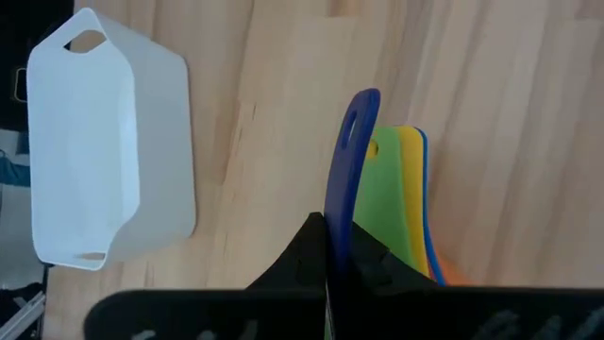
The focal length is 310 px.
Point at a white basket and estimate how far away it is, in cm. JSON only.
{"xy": [105, 142], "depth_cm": 34.3}
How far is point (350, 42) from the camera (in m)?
0.20
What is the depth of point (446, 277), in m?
0.17
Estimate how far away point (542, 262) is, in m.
0.15
